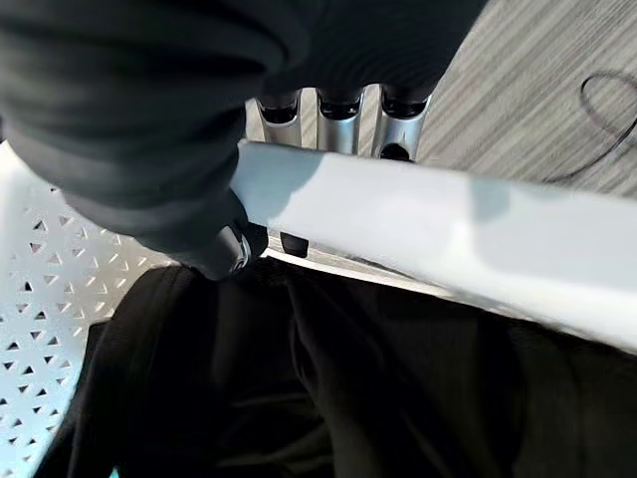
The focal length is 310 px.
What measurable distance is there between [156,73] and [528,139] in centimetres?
77.8

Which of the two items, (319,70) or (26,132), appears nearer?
(26,132)

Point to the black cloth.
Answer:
(299, 377)

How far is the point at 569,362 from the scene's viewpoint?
133mm

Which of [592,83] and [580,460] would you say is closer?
[580,460]

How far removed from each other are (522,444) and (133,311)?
0.189 metres

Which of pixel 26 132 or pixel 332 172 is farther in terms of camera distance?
pixel 332 172

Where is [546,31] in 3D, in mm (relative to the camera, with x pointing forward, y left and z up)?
(635, -499, 455)

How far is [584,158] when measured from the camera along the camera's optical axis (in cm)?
57.5

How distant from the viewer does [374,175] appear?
82 millimetres

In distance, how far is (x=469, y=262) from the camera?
7.5 centimetres

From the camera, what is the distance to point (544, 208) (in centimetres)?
6.7

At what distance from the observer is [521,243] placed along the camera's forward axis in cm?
7.0

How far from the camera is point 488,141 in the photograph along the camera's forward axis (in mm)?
663

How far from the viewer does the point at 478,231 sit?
7.3cm

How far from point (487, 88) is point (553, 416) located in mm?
751

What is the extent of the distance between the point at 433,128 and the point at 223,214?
2.545ft

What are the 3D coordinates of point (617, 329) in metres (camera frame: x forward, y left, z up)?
(0.067, -0.068, -0.016)
